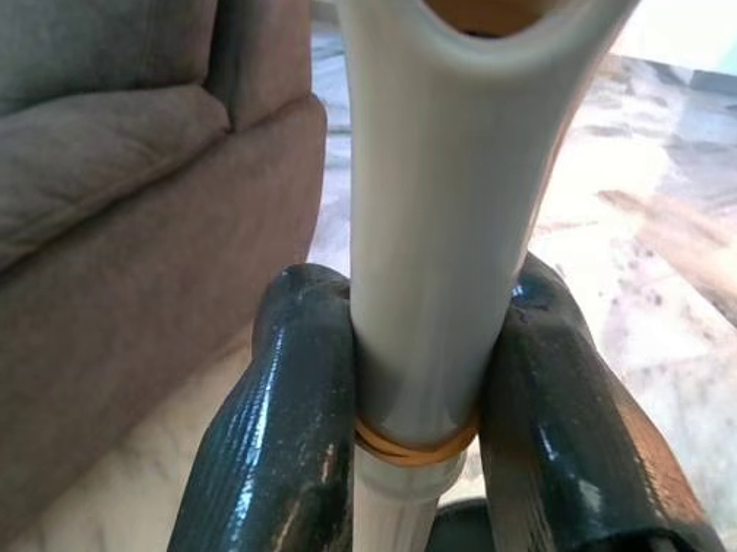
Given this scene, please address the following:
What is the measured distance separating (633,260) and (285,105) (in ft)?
3.154

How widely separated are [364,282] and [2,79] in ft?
3.039

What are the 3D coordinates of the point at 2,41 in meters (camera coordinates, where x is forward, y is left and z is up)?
(0.795, 0.494, 0.317)

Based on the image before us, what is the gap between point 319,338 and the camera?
0.244ft

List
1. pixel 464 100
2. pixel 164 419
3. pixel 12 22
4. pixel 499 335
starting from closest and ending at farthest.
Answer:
pixel 464 100 < pixel 499 335 < pixel 12 22 < pixel 164 419

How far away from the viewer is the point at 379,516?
109mm

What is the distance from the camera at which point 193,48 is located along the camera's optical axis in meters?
0.783

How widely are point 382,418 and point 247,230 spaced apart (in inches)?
33.17

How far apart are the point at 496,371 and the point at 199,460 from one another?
1.56 inches

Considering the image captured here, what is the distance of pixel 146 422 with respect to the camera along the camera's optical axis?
39.94 inches

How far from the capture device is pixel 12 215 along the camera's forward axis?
22.29 inches

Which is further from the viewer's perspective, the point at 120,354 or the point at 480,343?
the point at 120,354

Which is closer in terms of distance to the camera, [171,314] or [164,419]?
[171,314]

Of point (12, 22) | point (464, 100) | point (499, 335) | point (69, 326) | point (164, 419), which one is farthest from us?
point (164, 419)

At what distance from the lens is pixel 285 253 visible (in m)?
1.042

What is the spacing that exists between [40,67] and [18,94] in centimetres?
5.4

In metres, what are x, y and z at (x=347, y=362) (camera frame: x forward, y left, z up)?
(0.074, 0.003, -0.011)

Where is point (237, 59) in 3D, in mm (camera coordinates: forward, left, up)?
(823, 182, 303)

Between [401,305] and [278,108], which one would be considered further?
[278,108]

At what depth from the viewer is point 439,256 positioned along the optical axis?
0.066 meters

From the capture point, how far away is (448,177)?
0.198 feet

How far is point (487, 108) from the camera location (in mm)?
60

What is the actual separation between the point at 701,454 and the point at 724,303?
465mm
